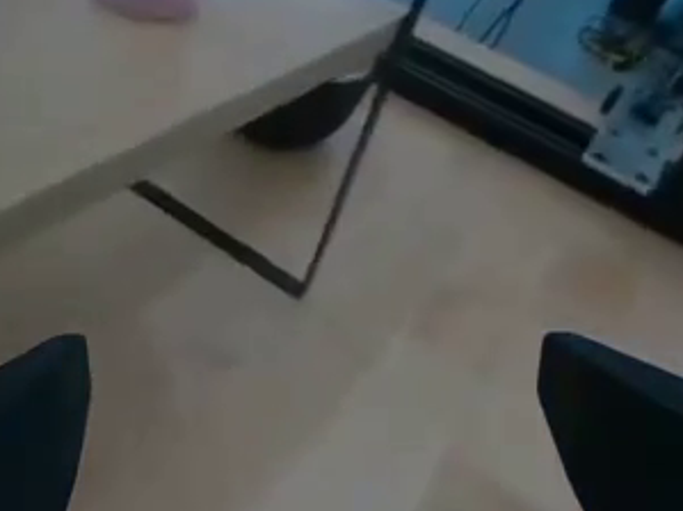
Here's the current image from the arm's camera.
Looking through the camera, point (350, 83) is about 0.43 meters away.
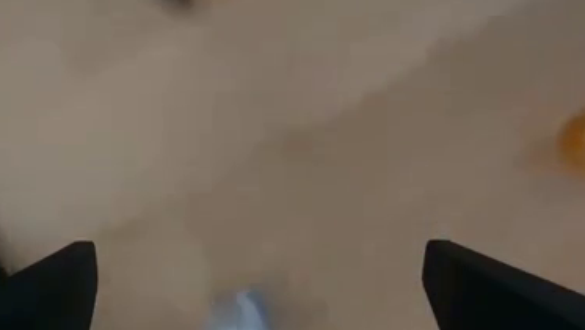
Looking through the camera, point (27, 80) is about 0.29 meters away.
